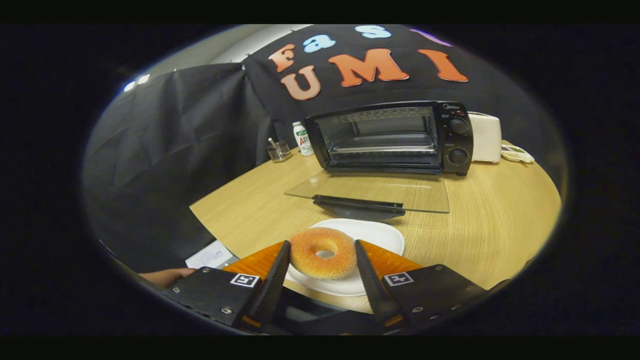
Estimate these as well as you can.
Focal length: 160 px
quick check: the white plate or the spot at pixel (367, 178) closer to cam? Answer in JSON.
Answer: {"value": "white plate"}
the depth at the toaster oven? I need it in cm. Answer in JSON.
Answer: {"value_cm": 41.4}
